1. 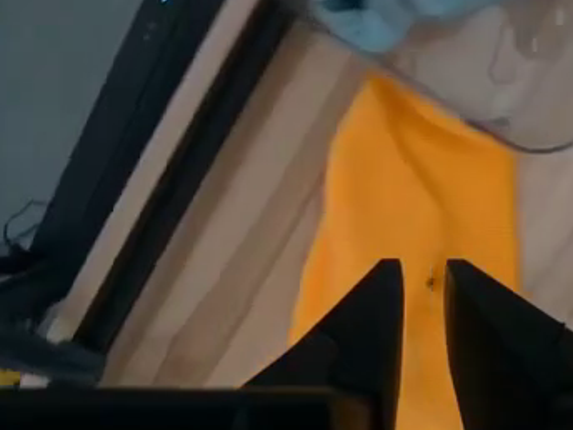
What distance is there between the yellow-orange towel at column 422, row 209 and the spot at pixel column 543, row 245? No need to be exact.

8 centimetres

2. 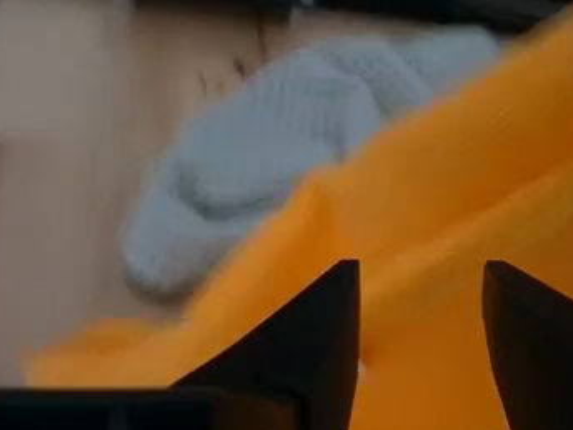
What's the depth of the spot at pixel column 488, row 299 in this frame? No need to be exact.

10 centimetres

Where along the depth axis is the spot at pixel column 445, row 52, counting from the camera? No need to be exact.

35 centimetres

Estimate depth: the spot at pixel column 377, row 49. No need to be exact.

34 centimetres

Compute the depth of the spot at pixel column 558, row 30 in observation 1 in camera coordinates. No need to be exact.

30 centimetres

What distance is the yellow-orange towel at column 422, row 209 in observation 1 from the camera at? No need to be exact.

32 centimetres

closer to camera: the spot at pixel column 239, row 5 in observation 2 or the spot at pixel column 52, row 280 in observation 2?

The spot at pixel column 52, row 280 in observation 2

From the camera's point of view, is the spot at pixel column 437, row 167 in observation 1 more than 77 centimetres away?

No

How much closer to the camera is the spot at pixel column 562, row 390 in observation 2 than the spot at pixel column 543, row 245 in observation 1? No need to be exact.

25 centimetres

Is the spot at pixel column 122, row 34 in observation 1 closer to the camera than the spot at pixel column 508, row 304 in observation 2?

No

